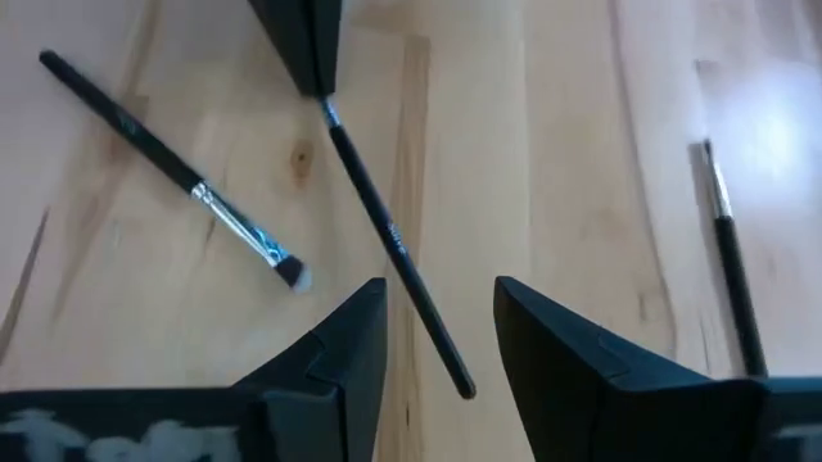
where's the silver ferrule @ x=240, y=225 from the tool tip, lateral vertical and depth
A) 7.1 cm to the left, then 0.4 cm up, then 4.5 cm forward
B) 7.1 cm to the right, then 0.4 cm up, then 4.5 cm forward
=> A
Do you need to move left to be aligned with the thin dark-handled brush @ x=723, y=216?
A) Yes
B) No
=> B
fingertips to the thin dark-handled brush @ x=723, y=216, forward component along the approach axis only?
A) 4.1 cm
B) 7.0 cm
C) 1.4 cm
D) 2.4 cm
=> B
